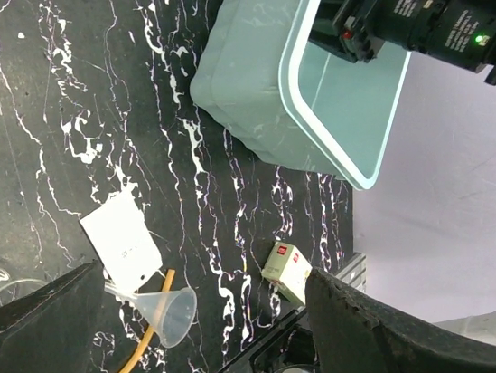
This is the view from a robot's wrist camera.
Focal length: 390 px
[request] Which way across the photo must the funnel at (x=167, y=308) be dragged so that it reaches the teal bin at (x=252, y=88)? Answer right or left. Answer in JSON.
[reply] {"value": "right"}
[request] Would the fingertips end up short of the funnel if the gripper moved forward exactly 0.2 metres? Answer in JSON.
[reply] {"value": false}
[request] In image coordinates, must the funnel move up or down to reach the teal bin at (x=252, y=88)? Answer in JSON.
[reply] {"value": "up"}
